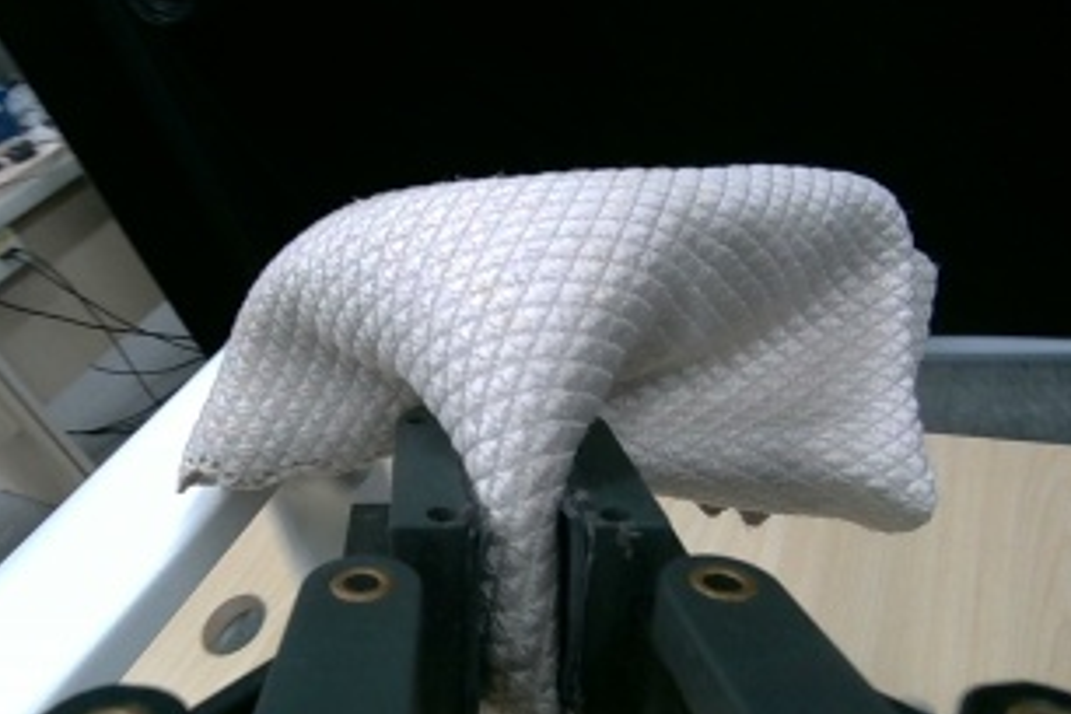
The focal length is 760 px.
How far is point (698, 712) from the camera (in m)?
0.06
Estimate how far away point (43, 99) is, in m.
1.30
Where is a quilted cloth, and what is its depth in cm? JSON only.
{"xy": [603, 320], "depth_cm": 8.8}
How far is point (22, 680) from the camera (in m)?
0.11
